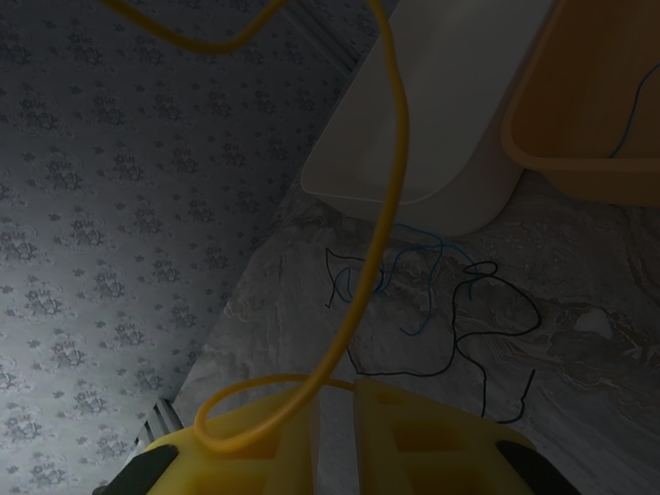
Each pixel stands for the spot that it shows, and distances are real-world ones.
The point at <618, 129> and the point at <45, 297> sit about 706 mm from each other.
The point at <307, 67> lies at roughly 776 mm from the camera.
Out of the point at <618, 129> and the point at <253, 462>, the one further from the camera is the point at <618, 129>.
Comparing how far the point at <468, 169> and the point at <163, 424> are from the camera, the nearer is the point at <468, 169>.
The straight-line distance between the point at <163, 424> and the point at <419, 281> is 488 mm.
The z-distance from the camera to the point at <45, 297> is 578 mm.
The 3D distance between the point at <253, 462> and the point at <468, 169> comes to 277 mm.
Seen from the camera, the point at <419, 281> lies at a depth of 378 mm.
